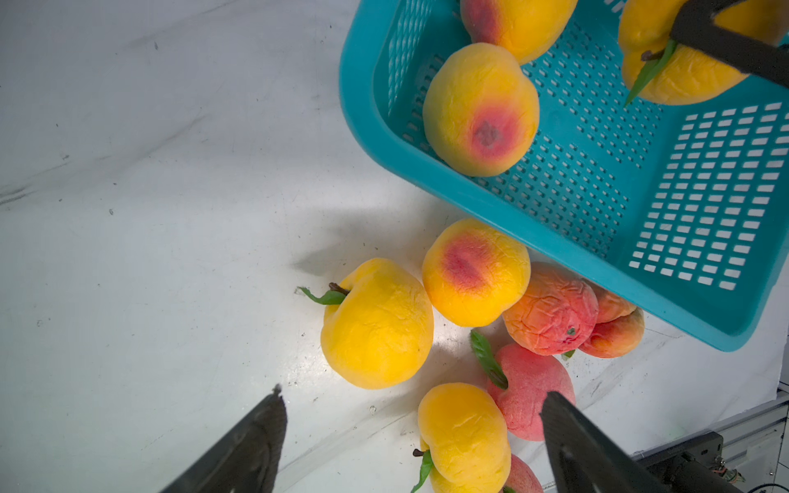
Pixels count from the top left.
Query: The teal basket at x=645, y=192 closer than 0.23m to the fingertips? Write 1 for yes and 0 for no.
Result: 0
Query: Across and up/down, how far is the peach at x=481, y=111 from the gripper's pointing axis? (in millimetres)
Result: 45 to the right and 81 up
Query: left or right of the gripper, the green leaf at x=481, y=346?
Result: right
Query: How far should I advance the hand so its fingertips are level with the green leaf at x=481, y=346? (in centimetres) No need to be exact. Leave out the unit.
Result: 13
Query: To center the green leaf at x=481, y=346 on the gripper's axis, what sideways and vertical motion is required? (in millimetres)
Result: 71 to the right and 106 down
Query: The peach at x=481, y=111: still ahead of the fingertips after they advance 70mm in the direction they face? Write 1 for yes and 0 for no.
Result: 1
